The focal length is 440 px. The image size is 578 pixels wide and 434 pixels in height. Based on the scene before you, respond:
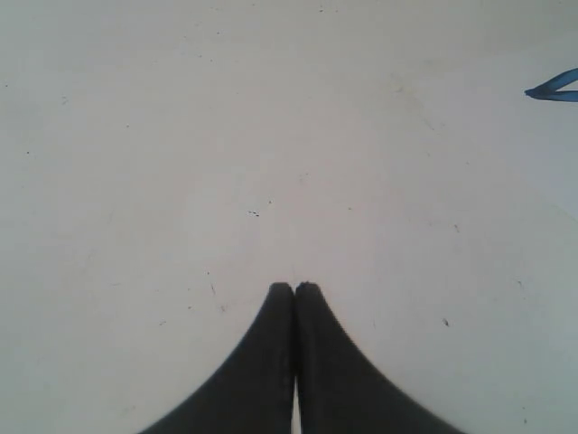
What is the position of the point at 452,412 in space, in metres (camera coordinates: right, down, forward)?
(0.079, 0.103, 0.215)

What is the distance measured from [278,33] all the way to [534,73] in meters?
0.283

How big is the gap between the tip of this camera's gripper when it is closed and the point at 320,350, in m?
0.037

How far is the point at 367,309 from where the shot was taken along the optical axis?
0.256 metres

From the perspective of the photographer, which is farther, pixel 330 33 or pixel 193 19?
pixel 193 19

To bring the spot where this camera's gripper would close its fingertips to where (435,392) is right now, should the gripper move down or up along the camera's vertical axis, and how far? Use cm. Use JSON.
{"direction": "down", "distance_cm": 6.5}

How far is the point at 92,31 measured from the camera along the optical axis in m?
0.554

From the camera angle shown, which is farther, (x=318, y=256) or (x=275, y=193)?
(x=275, y=193)

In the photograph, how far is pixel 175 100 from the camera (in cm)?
43.0

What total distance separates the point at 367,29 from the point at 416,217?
1.050ft

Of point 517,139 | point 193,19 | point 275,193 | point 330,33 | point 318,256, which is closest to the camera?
point 318,256

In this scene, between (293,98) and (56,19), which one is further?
(56,19)

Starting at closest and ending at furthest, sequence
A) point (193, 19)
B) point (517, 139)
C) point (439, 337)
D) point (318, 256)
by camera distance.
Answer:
point (439, 337) → point (318, 256) → point (517, 139) → point (193, 19)

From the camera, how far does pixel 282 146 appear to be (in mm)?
373

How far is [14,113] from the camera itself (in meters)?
0.416

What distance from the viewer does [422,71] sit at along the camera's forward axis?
462mm

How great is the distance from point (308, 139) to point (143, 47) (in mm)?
263

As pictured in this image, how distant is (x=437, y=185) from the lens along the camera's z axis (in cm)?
33.3

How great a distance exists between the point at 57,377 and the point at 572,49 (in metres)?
0.562

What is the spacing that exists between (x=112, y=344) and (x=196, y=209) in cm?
10.7

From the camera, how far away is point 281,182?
339 mm

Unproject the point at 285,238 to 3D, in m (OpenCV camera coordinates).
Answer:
(-0.001, 0.028, 0.296)

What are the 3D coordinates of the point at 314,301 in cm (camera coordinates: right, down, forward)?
(0.6, 2.4, 10.3)

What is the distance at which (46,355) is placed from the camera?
238 millimetres

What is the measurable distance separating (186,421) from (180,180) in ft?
0.960

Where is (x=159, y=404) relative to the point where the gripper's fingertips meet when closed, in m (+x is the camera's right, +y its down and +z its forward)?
(-0.064, 0.069, 0.099)

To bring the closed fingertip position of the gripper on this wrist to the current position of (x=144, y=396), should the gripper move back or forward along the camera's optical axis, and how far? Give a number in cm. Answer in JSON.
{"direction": "forward", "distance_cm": 10.2}
